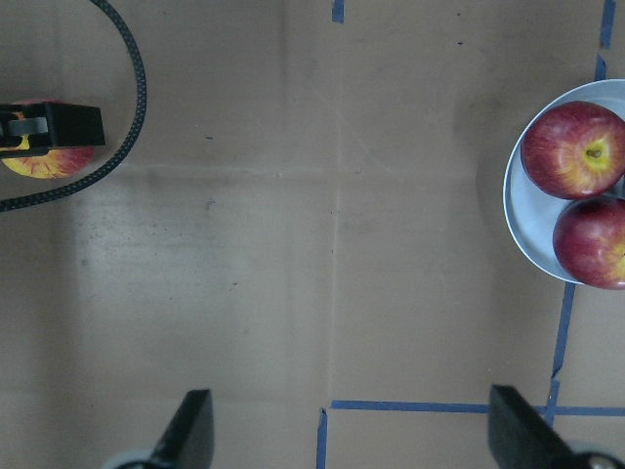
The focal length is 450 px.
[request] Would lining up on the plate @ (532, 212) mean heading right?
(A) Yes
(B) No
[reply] (A)
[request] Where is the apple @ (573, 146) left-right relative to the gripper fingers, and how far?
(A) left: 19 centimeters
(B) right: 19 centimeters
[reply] (B)
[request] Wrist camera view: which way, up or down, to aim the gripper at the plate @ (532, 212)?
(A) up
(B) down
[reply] (A)
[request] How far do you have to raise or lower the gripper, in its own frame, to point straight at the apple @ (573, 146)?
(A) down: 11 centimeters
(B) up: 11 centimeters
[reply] (B)
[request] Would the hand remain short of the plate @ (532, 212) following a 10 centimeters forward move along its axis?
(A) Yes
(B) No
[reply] (A)
